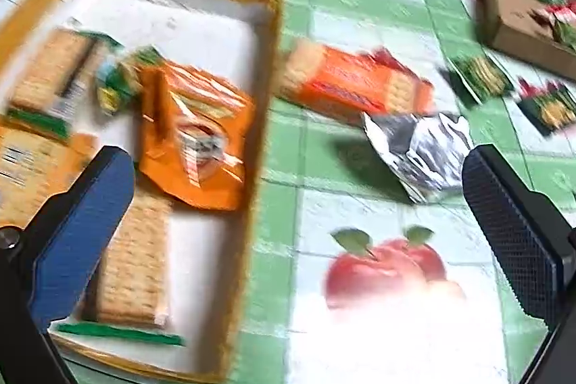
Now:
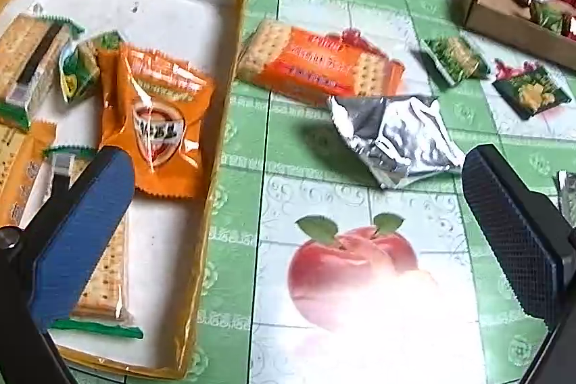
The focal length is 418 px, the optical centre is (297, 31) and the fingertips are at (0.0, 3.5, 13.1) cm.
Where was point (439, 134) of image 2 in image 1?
[467, 151]
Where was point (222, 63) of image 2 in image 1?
[260, 81]
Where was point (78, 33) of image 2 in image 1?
[114, 47]
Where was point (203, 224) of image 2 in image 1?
[243, 235]
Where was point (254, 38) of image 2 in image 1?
[290, 57]
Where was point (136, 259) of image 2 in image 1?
[178, 269]
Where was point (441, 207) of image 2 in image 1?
[468, 221]
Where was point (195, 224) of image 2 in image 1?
[236, 235]
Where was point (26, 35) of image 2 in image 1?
[64, 48]
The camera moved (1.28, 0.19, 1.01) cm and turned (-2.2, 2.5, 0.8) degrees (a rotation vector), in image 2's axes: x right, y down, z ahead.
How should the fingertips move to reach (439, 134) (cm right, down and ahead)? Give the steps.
In image 1: (467, 151)
Lens distortion: too large to triangulate
Depth ≈ 27.0 cm
Right of the camera ≈ 9.8 cm
Down from the camera ≈ 7.2 cm
Offset = (right, down, depth) − fingertips = (9.8, 7.2, 27.0) − (0.0, 3.5, 13.1) = (9.8, 3.7, 13.9) cm
Would closing now pinch that exact spot? no
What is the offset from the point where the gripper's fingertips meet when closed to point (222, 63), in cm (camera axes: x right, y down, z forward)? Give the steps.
In image 1: (260, 81)
Lens distortion: small
Without the rotation = (260, 81) rotated by (2.2, -2.5, -0.8) degrees = (242, 66)
Disparity in x = 242 − 222 = 20 px
Pixels from centre = 242 − 297 = -55 px
Depth = (focal length × move right − pixels from centre × move ahead) / disparity = (418 × 1.28 − (-55) × 1.01) / 20 = (535.04 − (-55.55)) / 20 = 590.59 / 20 = 29.5 cm
Right of the camera = (x − centre x) × depth / focal length = (222 − 297) × 29.5 / 418 = -5.3 cm
Down from the camera = (y − centre y) × depth / focal length = (63 − 31) × 29.5 / 418 = 2.3 cm
Offset = (right, down, depth) − fingertips = (-5.3, 2.3, 29.5) − (0.0, 3.5, 13.1) = (-5.3, -1.2, 16.4) cm
Would closing now pinch that exact spot? no
